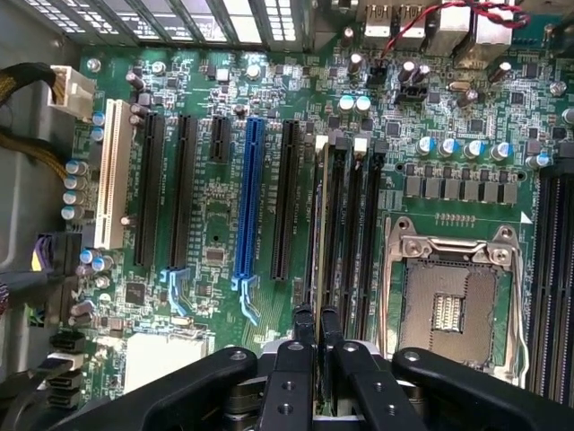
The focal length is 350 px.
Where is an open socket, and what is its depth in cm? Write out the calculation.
Location: (454, 302)
Opposite edges: (382, 296), (522, 305)
Apparent span = sqrt((522 - 382)^2 + (305 - 296)^2) = 140 px
True span ≈ 7.4 cm
Depth = focal length * true span / apparent span = 350 * 7.4 / 140 = 18.5 cm
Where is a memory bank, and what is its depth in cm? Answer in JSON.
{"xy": [353, 225], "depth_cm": 19.8}
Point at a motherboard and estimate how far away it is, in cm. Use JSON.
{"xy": [216, 206], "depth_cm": 20.9}
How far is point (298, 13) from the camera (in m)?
0.17
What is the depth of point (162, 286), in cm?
21.1
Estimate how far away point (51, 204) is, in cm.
20.8
